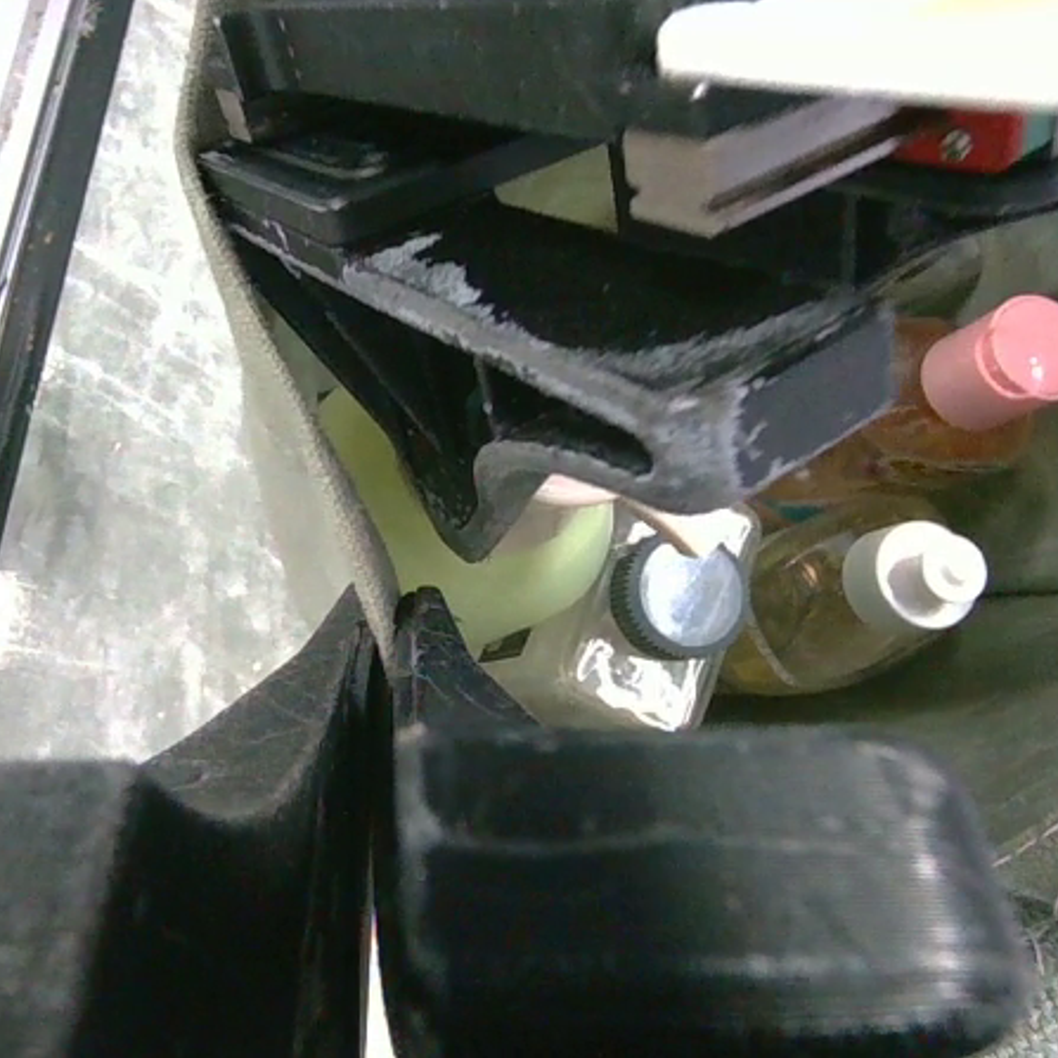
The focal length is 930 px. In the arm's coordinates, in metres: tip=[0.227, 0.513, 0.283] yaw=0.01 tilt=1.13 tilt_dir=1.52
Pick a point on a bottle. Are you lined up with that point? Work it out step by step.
Bottle: pixel (867, 578)
Where the gripper would land if lowered straight down: (350, 675)
Gap right in the image: about 0.139 m
Gap up in the image: about 0.020 m
Image right, in the arm's axes = (cos(yaw), sin(yaw)) = (cos(0.01), sin(0.01)) = (1.000, 0.010)
Image up, in the arm's axes = (-sin(yaw), cos(yaw)) = (-0.010, 1.000)
Move = gap right * image right + gap up * image up = 0.139 * (1.000, 0.010) + 0.020 * (-0.010, 1.000) = (0.139, 0.021) m
Target = tip + move = (0.227, 0.513) + (0.139, 0.021) = (0.366, 0.534) m
Length of the move = sqrt(0.139^2 + 0.021^2) = 0.141 m
Lined up (within 0.02 m)? 0.141 >= 0.02, so no
